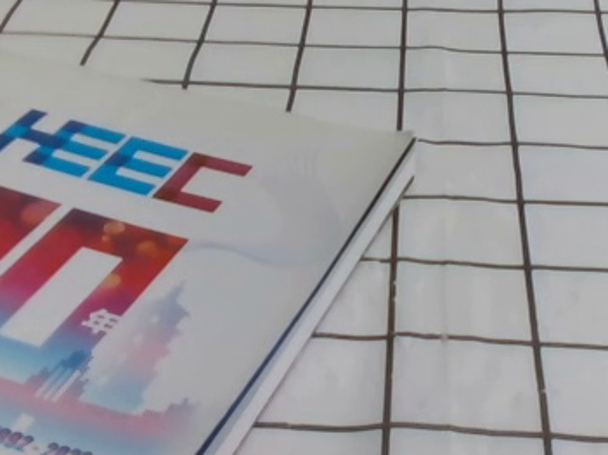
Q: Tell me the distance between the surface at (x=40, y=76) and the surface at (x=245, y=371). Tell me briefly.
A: Straight line: 0.202 m.
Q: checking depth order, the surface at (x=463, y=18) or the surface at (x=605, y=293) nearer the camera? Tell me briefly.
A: The surface at (x=605, y=293), by the look of it.
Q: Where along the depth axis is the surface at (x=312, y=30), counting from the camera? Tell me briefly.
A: 0.504 m or so.
